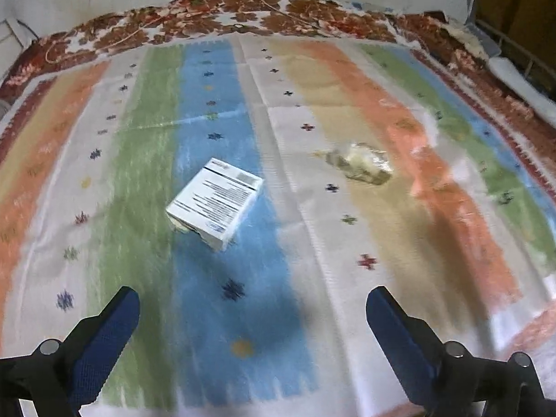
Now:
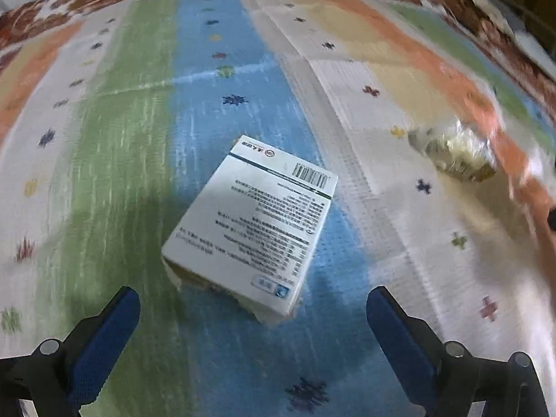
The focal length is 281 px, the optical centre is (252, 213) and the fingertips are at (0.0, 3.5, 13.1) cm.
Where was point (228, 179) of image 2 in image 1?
[202, 179]
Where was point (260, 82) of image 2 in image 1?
[233, 123]
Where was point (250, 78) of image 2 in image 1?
[227, 121]
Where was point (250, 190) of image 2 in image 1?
[212, 185]
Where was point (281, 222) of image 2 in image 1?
[225, 200]
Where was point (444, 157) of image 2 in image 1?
[348, 169]
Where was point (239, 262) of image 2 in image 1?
[202, 216]
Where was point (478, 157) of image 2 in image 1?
[374, 168]
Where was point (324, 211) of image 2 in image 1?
[250, 196]
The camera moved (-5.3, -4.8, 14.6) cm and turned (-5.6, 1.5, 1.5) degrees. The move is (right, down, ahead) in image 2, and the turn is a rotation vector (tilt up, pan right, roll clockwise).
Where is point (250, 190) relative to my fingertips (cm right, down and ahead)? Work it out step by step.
Same point in image 1: (212, 185)
Lens distortion: small
With the camera's turn undone = (212, 185) rotated by (5.6, -1.5, -1.5) degrees = (203, 158)
Shift in x = 203 - 250 = -47 px
Pixels from centre = 203 - 252 = -49 px
Depth = (focal length * move right - pixels from centre * move ahead) / shift = (281 * (-5.3) - (-49) * 14.6) / (-47) = (-1489.3 - (-715.4)) / (-47) = -773.9 / (-47) = 16.5 cm
Right of the camera = (x - centre x) * depth / focal length = (250 - 252) * 16.5 / 281 = -0.1 cm
Down from the camera = (y - centre y) * depth / focal length = (190 - 213) * 16.5 / 281 = -1.4 cm
From the fingertips = (right, down, depth) - fingertips = (-0.1, -1.4, 16.5) - (0.0, 3.5, 13.1) = (-0.1, -4.9, 3.4) cm
Between the fingers? no
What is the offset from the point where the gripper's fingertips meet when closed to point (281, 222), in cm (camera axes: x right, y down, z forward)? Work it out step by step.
Same point in image 1: (225, 200)
Lens distortion: small
With the camera's turn undone = (225, 200) rotated by (5.6, -1.5, -1.5) degrees = (217, 173)
Shift in x = 217 - 281 = -64 px
Pixels from centre = 217 - 252 = -35 px
Depth = (focal length * move right - pixels from centre * move ahead) / shift = (281 * (-5.3) - (-35) * 14.6) / (-64) = (-1489.3 - (-511)) / (-64) = -978.3 / (-64) = 15.3 cm
Right of the camera = (x - centre x) * depth / focal length = (281 - 252) * 15.3 / 281 = 1.6 cm
Down from the camera = (y - centre y) * depth / focal length = (222 - 213) * 15.3 / 281 = 0.5 cm
From the fingertips = (right, down, depth) - fingertips = (1.6, 0.5, 15.3) - (0.0, 3.5, 13.1) = (1.6, -3.0, 2.2) cm
Between the fingers? no
